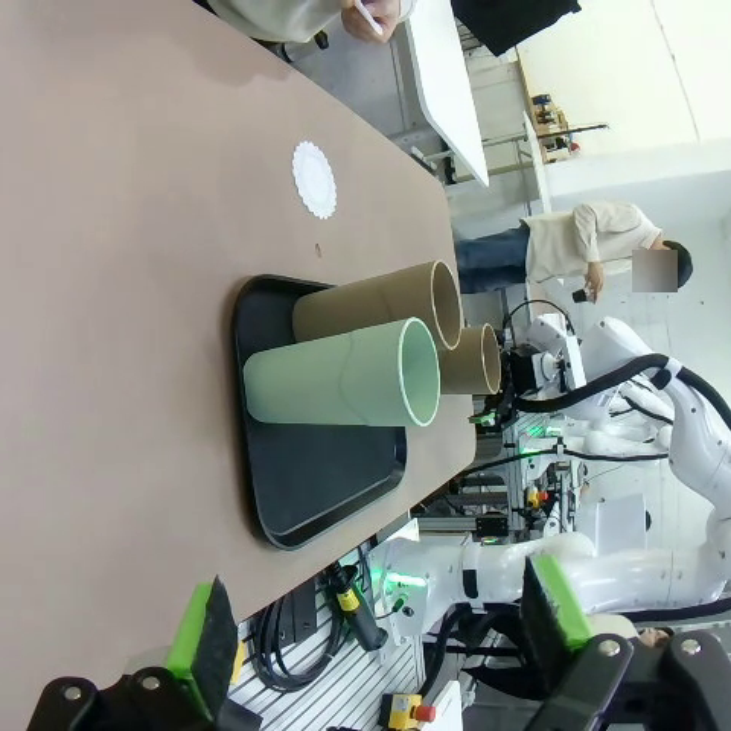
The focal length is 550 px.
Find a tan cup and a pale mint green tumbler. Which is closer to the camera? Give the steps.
Tan cup: at (421, 290), depth ≈ 48.6 cm
Pale mint green tumbler: at (370, 376), depth ≈ 40.9 cm
Compare the depths: 40.9 < 48.6
Closer to the camera: pale mint green tumbler
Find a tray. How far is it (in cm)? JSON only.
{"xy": [309, 472], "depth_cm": 56.5}
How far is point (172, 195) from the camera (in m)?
0.422
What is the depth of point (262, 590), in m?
0.477
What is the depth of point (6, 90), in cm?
27.6
